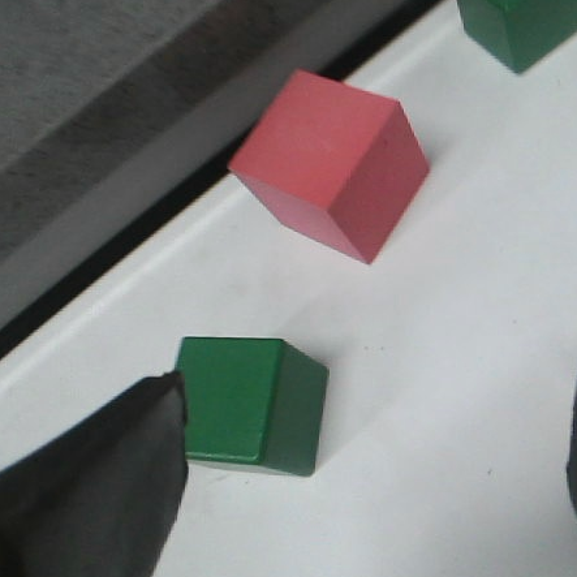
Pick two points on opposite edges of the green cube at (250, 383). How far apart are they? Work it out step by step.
True span ≈ 4.9 cm
Endpoints: (241, 469), (255, 338)
Span in the image = √((255 − 241)² + (469 − 338)²) = 132 px
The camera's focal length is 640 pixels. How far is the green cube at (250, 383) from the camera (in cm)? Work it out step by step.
Distance from the camera = focal length × true span / span in the image = 640 × 4.9 / 132 = 23.8 cm
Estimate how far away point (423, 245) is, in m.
0.300
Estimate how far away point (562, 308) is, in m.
0.266
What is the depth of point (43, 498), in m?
0.073
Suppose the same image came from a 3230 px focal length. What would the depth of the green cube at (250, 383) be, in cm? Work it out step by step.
Distance from the camera = focal length × true span / span in the image = 3230 × 4.9 / 132 = 119.9 cm
